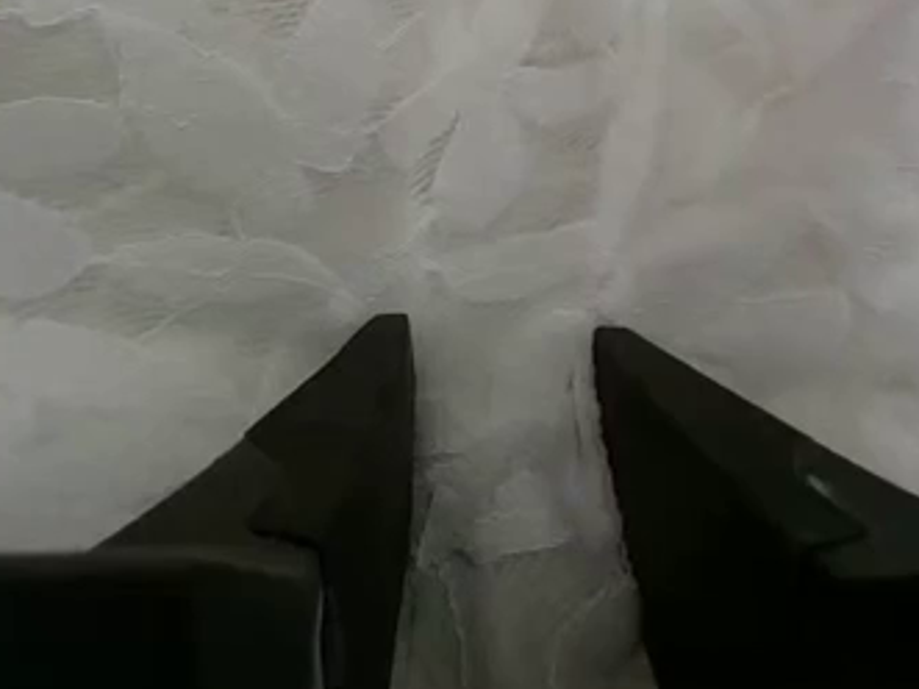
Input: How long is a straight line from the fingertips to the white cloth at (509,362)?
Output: 0.6 centimetres
